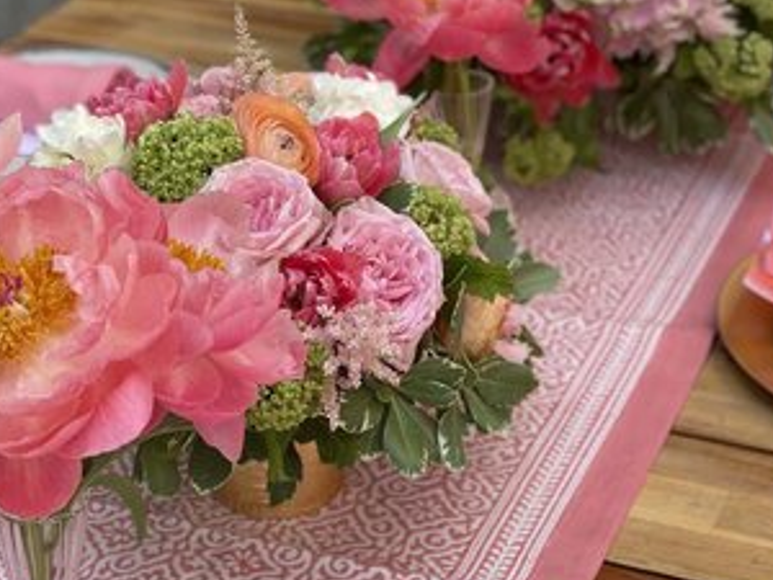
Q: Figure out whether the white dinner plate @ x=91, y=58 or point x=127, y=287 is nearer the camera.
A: point x=127, y=287
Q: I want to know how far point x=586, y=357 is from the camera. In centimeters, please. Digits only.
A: 211
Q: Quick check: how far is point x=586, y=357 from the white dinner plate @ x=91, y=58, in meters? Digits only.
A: 0.57
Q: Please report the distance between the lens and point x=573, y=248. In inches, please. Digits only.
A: 89
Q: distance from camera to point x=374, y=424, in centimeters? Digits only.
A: 180
